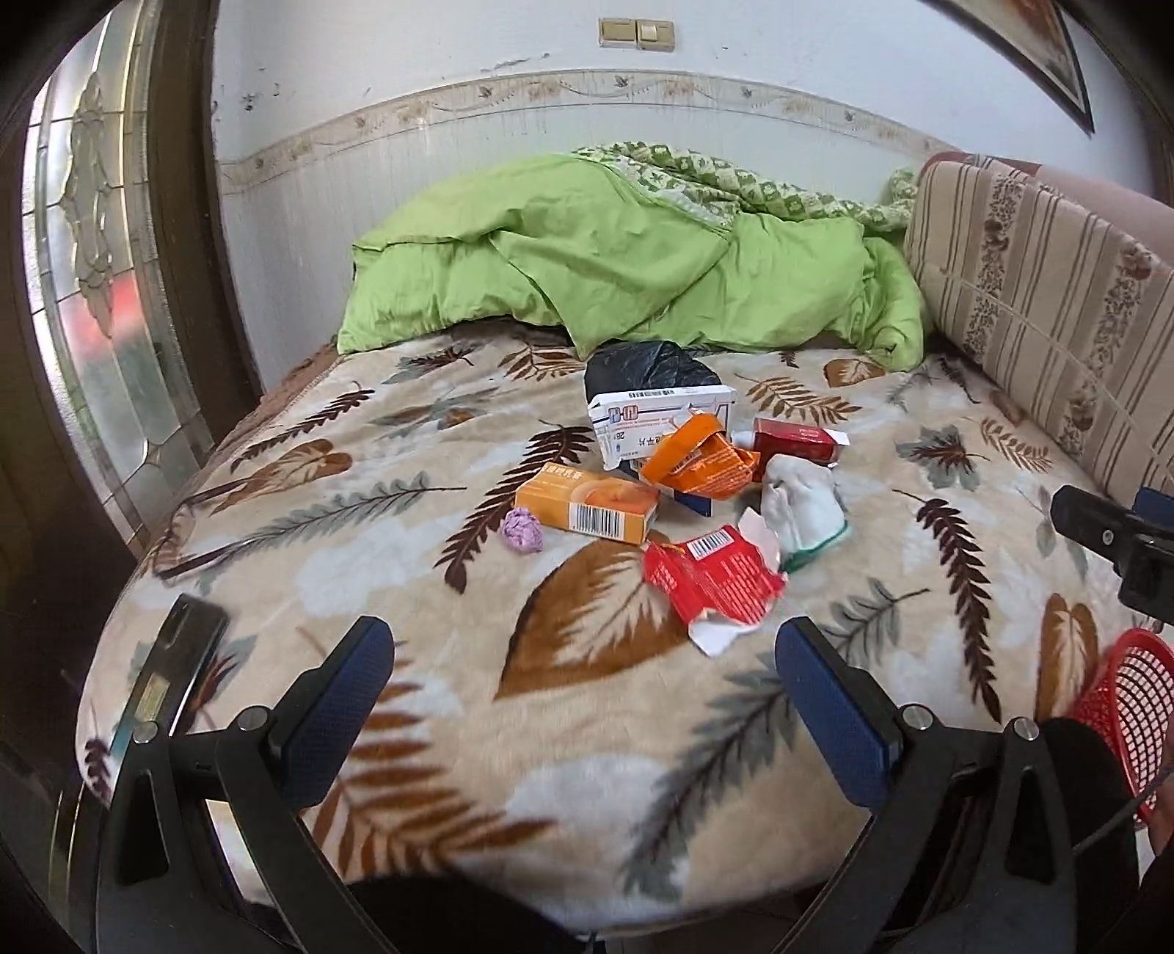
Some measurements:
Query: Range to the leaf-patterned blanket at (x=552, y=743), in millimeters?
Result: The leaf-patterned blanket at (x=552, y=743) sits about 198 millimeters away.
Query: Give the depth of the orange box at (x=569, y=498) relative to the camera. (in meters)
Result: Its depth is about 0.329 meters.
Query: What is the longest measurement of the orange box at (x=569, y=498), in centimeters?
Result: Roughly 10.5 centimeters.
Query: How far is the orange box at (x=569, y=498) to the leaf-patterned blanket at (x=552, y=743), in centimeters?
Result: Around 17.7 centimeters.
